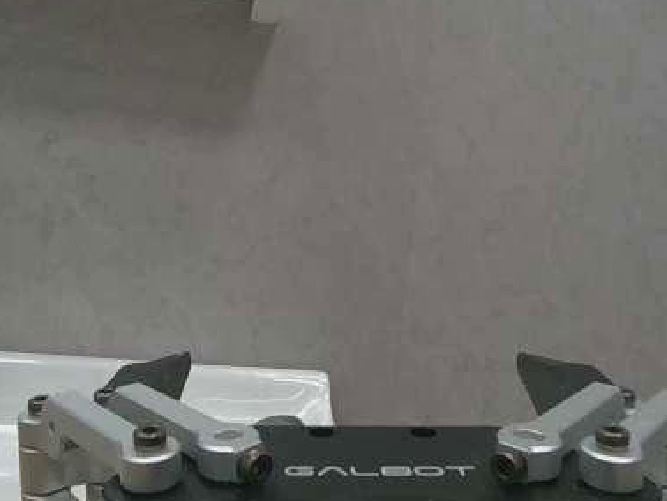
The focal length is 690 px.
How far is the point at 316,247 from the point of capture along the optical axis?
0.741 metres

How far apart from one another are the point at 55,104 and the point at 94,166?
0.073m

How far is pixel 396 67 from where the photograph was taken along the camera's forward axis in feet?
2.402

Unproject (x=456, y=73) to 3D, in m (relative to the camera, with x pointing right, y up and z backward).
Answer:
(0.133, 0.194, -0.743)

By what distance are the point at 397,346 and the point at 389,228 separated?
13.2 centimetres

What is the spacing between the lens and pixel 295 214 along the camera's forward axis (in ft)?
2.406

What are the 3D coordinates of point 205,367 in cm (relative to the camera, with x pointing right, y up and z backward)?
(-13.4, -12.1, -72.3)

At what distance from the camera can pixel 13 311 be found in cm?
69.6

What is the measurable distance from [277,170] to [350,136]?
8.6 centimetres

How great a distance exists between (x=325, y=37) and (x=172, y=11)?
0.161 metres

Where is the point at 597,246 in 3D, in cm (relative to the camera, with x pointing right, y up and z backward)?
(30.0, 0.6, -79.0)

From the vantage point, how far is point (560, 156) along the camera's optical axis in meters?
0.772

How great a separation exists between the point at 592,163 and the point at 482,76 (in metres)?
0.161

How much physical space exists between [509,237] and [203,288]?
1.117 ft

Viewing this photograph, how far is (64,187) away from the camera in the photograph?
69.0 centimetres

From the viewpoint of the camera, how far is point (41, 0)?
2.186 feet

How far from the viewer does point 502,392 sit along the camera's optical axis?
795mm

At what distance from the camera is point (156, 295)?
2.355 ft
